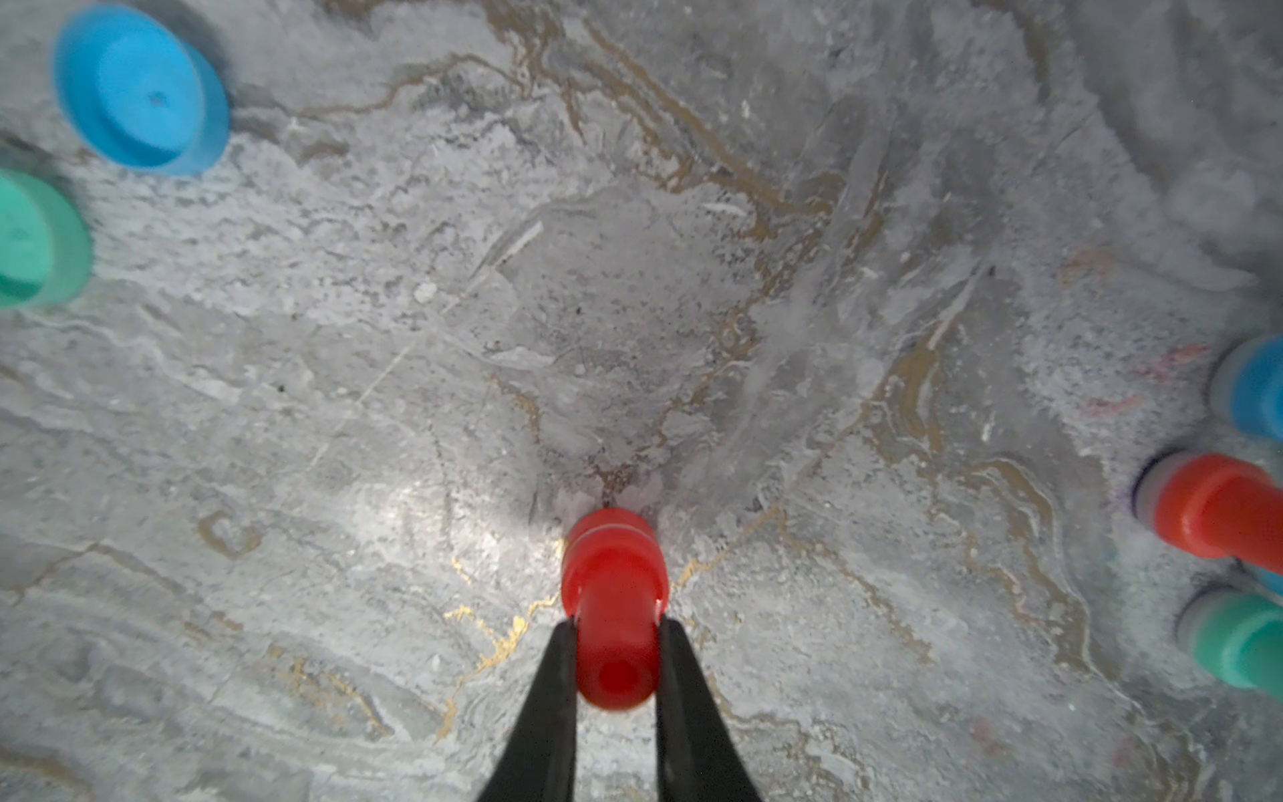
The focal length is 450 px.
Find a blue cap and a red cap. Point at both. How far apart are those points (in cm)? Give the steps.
Blue cap: pixel (140, 90), depth ≈ 9.0 cm
Red cap: pixel (612, 563), depth ≈ 9.7 cm
Difference in the image plane ≈ 13.1 cm
Depth difference = 9.7 − 9.0 = 0.7 cm
Straight-line distance = √(difference in the image plane² + depth difference²) = √(13.1² + 0.7²) = 13.1 cm
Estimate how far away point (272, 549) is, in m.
0.115
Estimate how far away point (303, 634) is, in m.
0.121
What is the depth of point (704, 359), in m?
0.113
